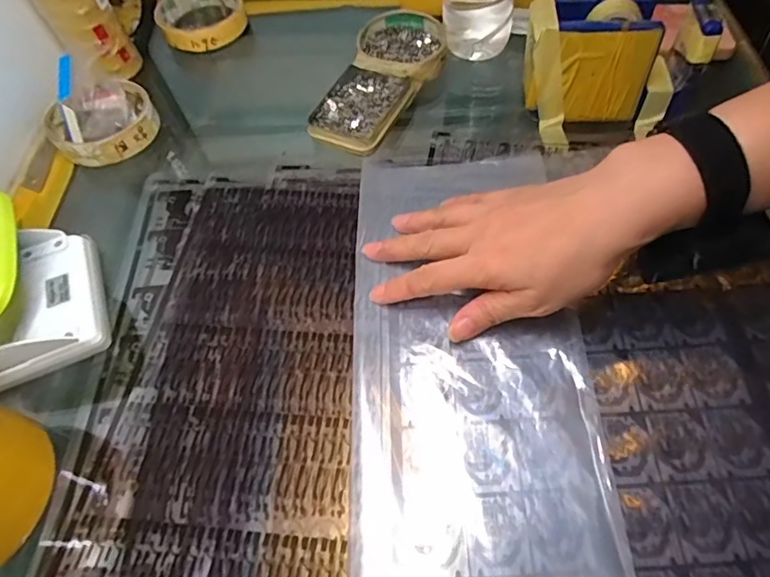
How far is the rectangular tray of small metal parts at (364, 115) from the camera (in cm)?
42.7
